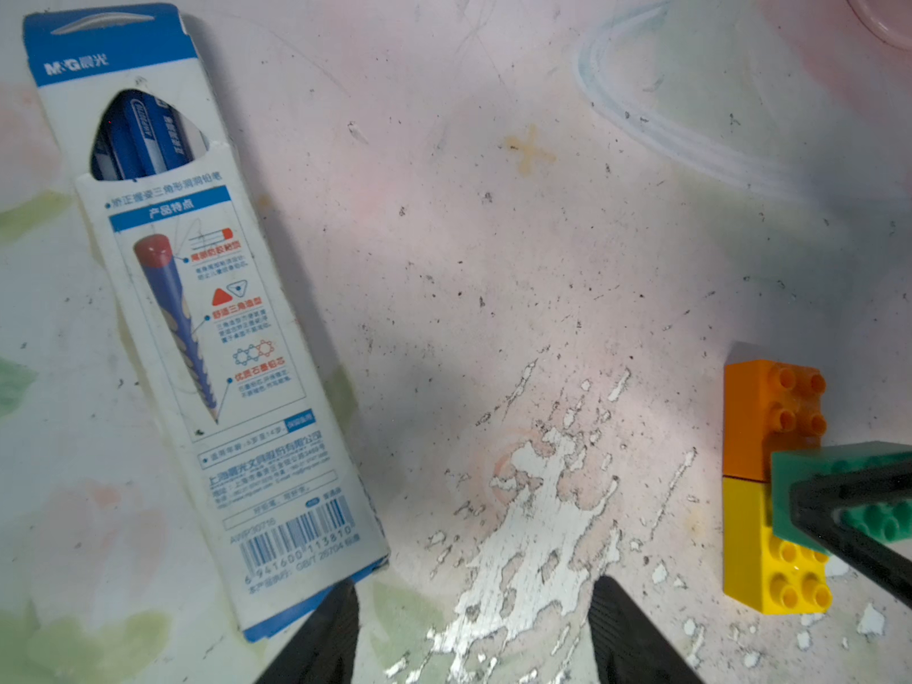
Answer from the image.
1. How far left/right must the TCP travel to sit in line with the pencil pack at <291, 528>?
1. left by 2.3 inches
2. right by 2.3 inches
1
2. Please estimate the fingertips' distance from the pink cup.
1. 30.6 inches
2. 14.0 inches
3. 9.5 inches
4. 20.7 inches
2
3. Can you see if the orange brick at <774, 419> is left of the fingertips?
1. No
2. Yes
1
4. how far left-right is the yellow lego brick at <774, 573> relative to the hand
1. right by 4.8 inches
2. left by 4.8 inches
1
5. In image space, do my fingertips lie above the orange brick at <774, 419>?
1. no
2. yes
1
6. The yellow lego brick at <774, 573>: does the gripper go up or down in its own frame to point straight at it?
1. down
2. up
1
